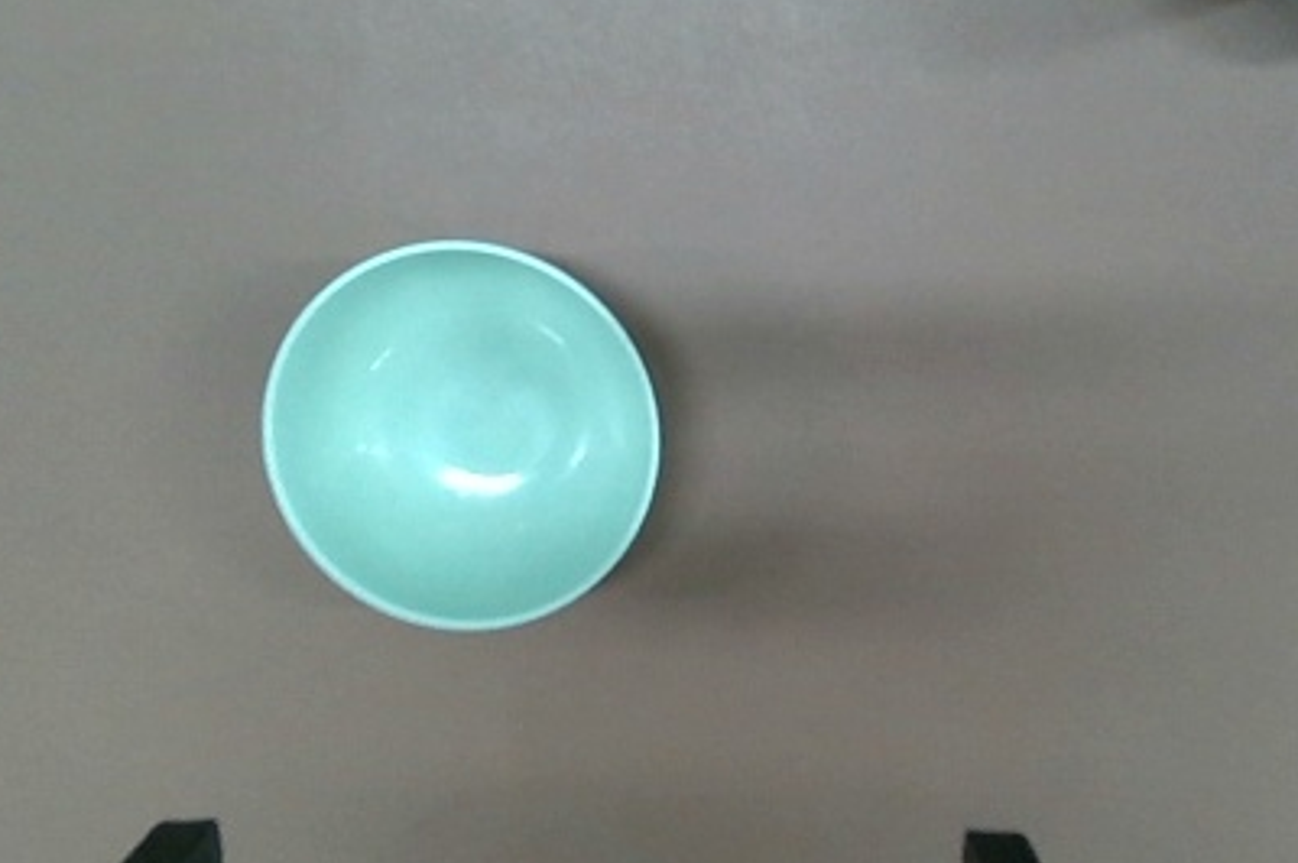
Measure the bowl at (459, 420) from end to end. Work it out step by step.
True size ~ 13.6 cm
Edge pixels: (264, 434), (657, 434)
Size in the image = 657 - 264 = 393 px
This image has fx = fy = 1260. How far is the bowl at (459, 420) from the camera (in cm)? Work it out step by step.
Depth = focal length * true size / size in the image = 1260 * 13.6 / 393 = 43.6 cm
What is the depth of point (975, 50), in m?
0.44
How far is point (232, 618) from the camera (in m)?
0.49
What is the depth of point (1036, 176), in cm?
45.2
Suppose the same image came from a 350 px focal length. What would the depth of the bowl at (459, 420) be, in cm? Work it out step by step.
Depth = focal length * true size / size in the image = 350 * 13.6 / 393 = 12.1 cm
